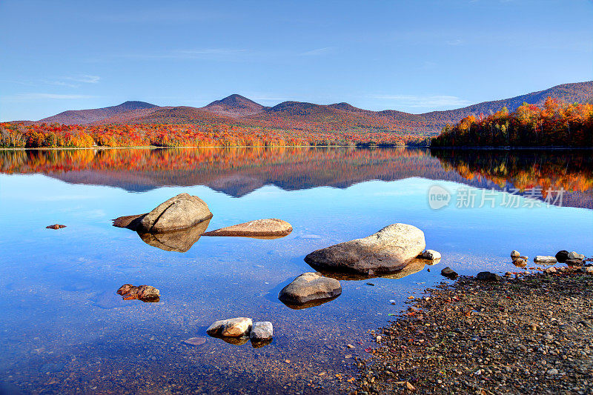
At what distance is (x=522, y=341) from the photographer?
7.80m

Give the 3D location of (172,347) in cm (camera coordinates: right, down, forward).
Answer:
(-270, 326, 822)

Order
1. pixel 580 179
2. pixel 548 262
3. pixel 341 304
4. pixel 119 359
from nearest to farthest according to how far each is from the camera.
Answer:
pixel 119 359 < pixel 341 304 < pixel 548 262 < pixel 580 179

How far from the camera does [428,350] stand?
25.1ft

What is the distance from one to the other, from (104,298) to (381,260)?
872 cm

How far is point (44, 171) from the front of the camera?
56.3 m

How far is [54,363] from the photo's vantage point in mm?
7699

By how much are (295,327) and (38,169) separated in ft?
217

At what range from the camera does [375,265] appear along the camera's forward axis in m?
12.8

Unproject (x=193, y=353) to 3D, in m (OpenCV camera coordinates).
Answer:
(-2.16, 3.30, 7.96)

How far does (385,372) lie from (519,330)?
11.5 ft

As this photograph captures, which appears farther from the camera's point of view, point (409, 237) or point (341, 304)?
point (409, 237)

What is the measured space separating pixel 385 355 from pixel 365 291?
3593 mm

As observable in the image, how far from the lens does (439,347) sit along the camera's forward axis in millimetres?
7742

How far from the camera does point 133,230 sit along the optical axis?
19.7m

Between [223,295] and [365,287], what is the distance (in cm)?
426

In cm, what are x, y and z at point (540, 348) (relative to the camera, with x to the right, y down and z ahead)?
(483, 299, 748)

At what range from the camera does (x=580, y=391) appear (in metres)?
6.11

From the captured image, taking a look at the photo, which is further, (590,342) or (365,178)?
(365,178)

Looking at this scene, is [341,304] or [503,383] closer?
[503,383]

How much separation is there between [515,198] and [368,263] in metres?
21.9

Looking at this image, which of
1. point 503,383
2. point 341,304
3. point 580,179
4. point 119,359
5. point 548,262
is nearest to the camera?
point 503,383

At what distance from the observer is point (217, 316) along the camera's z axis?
9.67 meters
